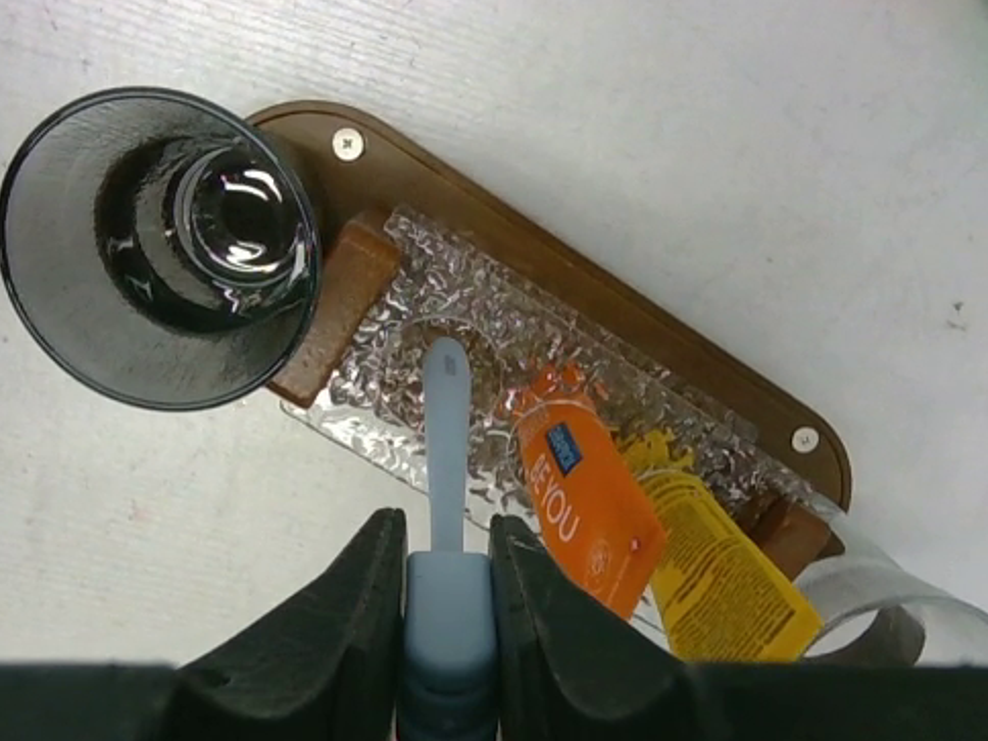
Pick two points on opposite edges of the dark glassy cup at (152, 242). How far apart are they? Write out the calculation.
True size ≈ 8.1 cm
Edge pixels: (39, 129), (278, 368)
Size in the image = √((278 − 39)² + (368 − 129)²) = 338 px
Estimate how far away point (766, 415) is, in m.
0.336
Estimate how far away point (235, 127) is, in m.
0.194
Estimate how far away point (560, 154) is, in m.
0.326
